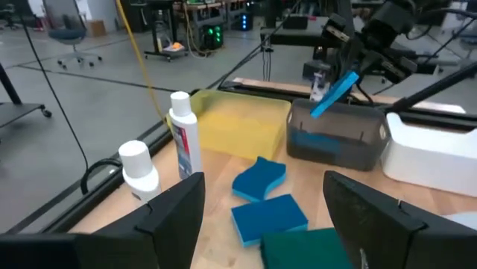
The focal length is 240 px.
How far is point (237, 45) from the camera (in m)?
5.394
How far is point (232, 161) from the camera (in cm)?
51.0
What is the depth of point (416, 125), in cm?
63.9
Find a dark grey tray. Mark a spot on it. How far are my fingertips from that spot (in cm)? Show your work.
Where the fingertips would meet: at (262, 179), depth ~ 11.0 cm
Dark grey tray: at (336, 142), depth ~ 46.6 cm
Ahead = object depth - fingertip depth = 46.6 - 11.0 = 35.6 cm
Right of the fingertips ~ 17.6 cm
Down from the fingertips ~ -0.9 cm
Straight-line distance = sqrt(ahead**2 + right**2 + down**2) = sqrt(35.6**2 + 17.6**2 + (-0.9)**2) = 39.7 cm
